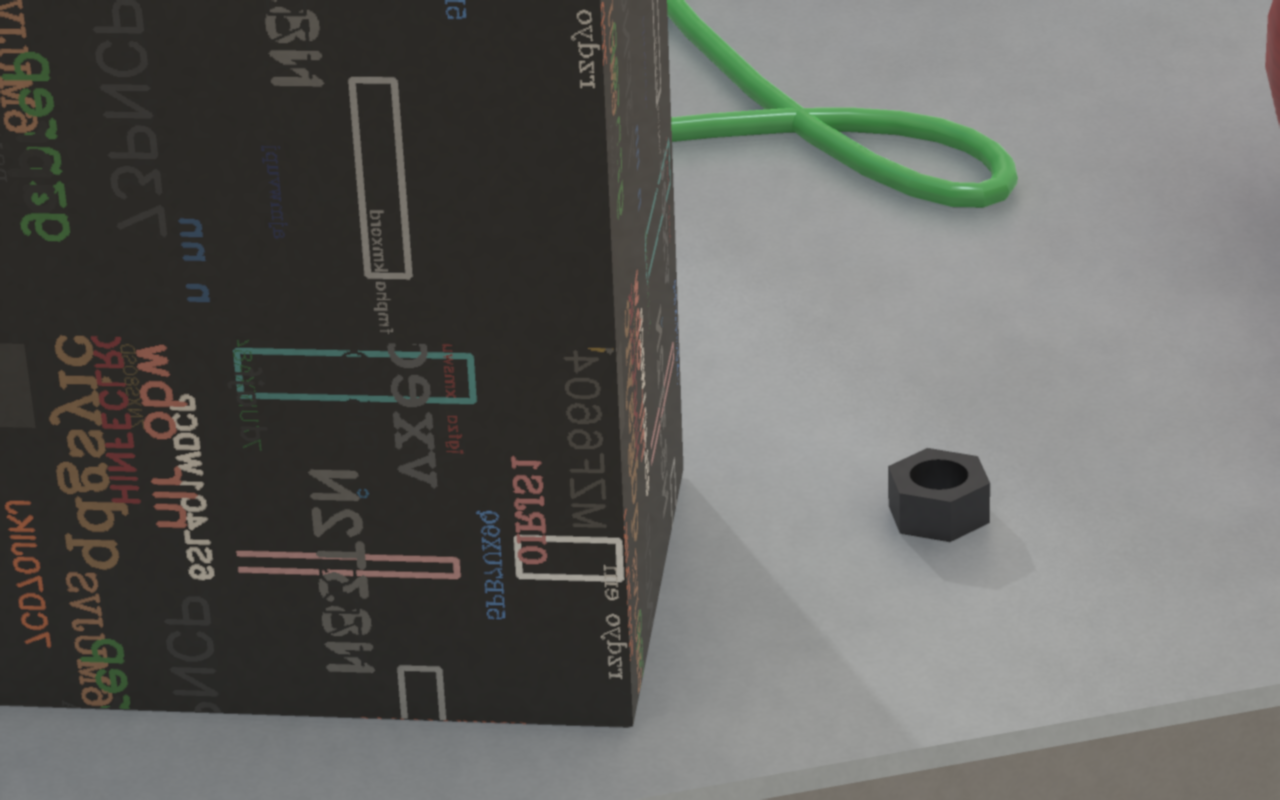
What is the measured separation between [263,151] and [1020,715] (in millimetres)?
122

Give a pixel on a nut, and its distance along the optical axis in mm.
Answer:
(939, 494), 508 mm

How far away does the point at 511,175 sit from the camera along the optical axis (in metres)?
0.43

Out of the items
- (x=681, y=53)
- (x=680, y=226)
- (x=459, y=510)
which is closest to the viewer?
(x=459, y=510)

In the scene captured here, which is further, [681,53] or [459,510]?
[681,53]

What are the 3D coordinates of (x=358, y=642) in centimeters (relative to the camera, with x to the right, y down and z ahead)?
(-3.6, 3.1, 47.1)

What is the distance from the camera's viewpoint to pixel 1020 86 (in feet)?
2.09

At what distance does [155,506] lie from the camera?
18.28 inches

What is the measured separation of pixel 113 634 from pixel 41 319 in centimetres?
4.6

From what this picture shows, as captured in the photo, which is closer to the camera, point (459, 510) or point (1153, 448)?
point (459, 510)

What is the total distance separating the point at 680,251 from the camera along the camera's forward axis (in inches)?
23.13

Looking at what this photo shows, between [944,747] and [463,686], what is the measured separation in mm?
62

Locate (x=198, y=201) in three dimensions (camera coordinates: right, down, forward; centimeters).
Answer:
(-5.3, -2.4, 44.2)

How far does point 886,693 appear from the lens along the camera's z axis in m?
0.48

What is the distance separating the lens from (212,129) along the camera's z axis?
0.44m

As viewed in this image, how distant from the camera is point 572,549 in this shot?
46.1 cm

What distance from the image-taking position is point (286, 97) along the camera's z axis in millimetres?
433

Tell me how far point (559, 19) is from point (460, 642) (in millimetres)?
88
